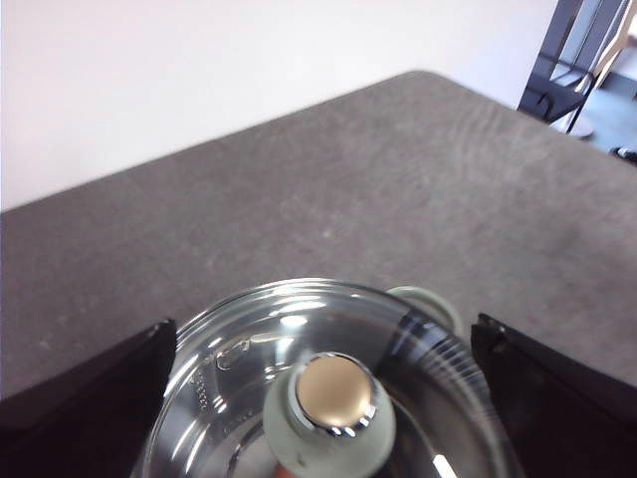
> Relative to the camera, is the point at 517,60 nearer than the point at 101,369?
no
> What's the straight distance from the point at 101,369 over to the point at 403,142? A rough figure will do. Say it as you would aloud.
seventy-four centimetres
> closer to camera: the point at 100,324 or the point at 32,445?
the point at 32,445
> Next: the point at 403,142 or the point at 490,94, which is closer to the camera?
the point at 403,142
